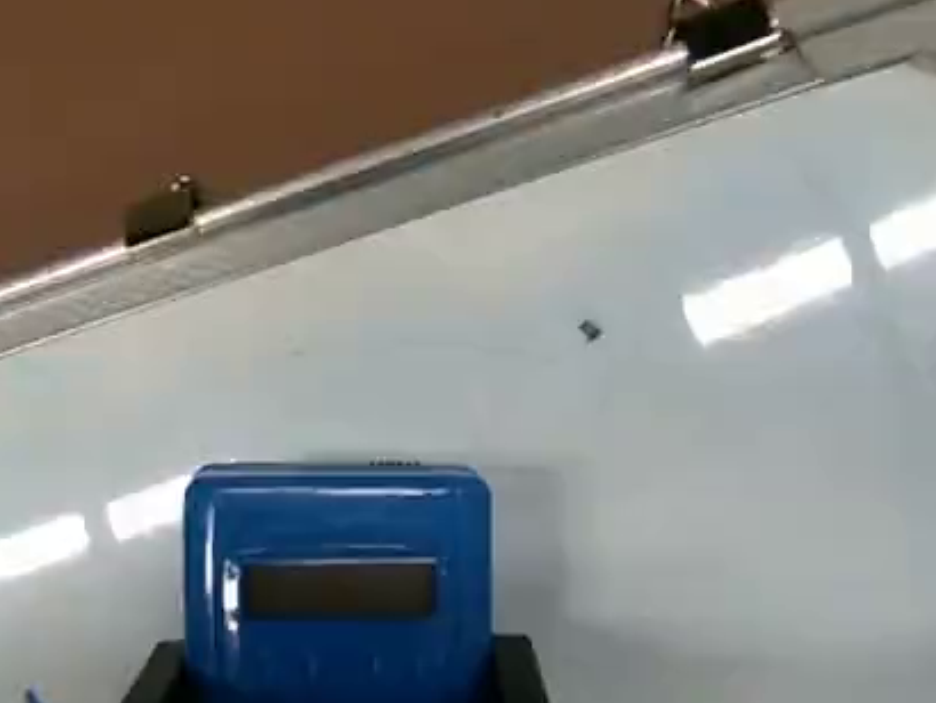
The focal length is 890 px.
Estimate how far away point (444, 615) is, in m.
0.135
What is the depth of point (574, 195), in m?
0.176
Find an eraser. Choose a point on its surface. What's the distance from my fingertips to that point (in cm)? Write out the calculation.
Where the fingertips would meet: at (349, 669), depth ≈ 15.6 cm
Eraser: at (336, 594), depth ≈ 13.5 cm
Forward = object depth − fingertip depth = 13.5 − 15.6 = -2.1 cm
Right of the fingertips ≈ -0.1 cm
Down from the fingertips ≈ -1.9 cm
Distance = √(forward² + right² + down²) = √((-2.1)² + (-0.1)² + (-1.9)²) = 2.8 cm
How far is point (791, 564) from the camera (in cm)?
16.0
